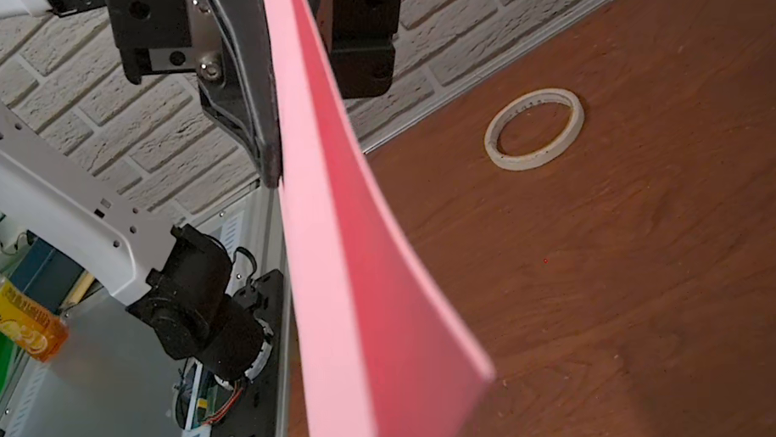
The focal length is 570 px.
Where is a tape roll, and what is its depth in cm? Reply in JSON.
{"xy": [553, 96], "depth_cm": 54.3}
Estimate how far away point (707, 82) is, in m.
0.448
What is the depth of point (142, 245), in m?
0.480
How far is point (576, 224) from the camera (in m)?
0.438
